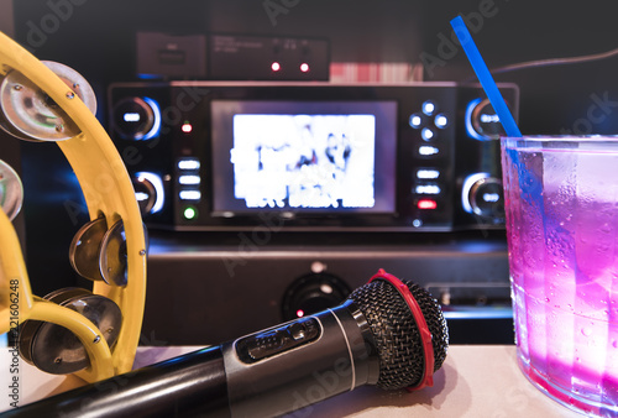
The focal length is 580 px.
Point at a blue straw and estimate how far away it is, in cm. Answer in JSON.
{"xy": [485, 78], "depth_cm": 32.8}
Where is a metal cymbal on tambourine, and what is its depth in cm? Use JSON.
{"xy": [61, 339], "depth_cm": 28.8}
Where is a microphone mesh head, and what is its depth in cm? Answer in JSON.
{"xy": [401, 332], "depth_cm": 29.7}
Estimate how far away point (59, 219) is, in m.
0.453
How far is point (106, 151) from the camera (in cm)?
29.4
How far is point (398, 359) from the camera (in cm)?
29.6
